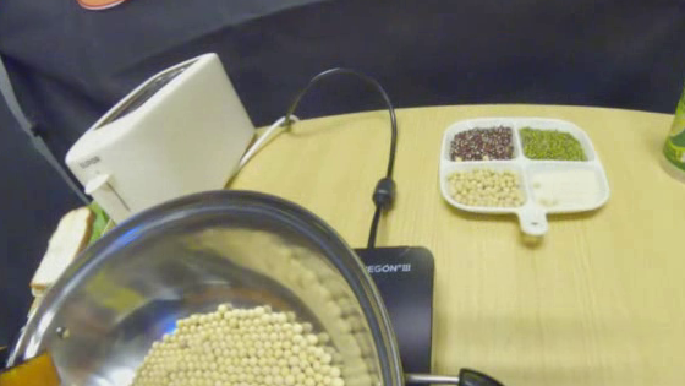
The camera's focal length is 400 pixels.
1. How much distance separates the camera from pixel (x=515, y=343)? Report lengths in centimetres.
About 22.5 centimetres.
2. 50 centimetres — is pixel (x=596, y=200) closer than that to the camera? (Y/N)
Y.
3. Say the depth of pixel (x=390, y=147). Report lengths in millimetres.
About 435 millimetres.
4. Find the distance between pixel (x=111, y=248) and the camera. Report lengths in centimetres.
About 23.3 centimetres.
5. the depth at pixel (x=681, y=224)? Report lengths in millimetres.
About 260 millimetres.
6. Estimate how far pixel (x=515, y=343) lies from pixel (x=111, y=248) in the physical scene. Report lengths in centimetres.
About 28.8 centimetres.
